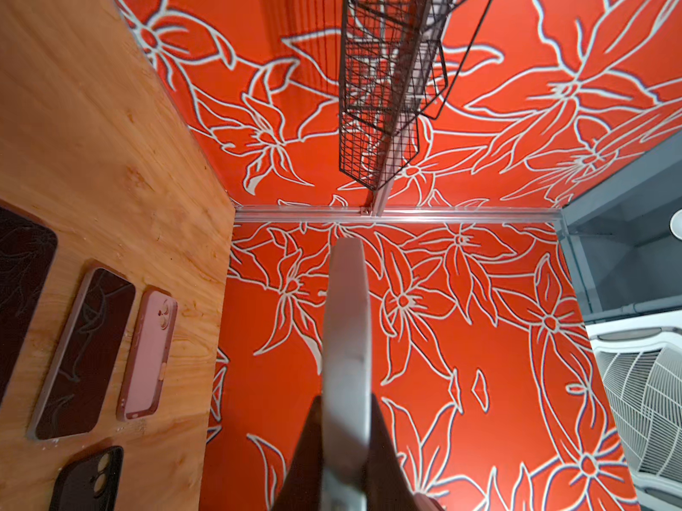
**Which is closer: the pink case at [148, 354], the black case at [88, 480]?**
The black case.

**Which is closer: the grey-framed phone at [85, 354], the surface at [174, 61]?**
The grey-framed phone at [85, 354].

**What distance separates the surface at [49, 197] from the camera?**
25.2 centimeters.

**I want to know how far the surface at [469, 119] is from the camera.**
53.3 centimeters.

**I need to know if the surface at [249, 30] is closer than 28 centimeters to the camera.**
No.

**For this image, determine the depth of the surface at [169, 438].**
45.5 centimeters.

